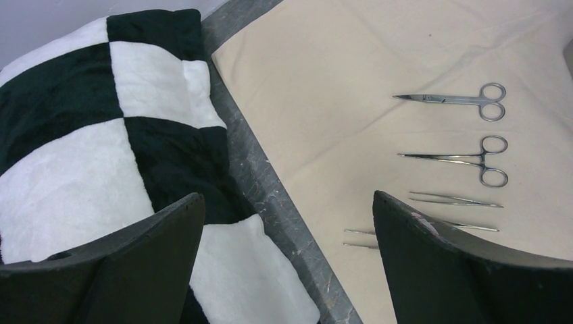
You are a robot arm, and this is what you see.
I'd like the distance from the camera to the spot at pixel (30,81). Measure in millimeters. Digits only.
358
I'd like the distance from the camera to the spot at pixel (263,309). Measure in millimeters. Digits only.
285
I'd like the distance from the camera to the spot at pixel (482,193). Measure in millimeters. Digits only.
344
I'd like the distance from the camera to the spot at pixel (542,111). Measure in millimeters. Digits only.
350
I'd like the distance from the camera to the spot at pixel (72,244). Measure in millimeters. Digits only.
256
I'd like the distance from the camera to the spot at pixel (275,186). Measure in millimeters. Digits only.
432
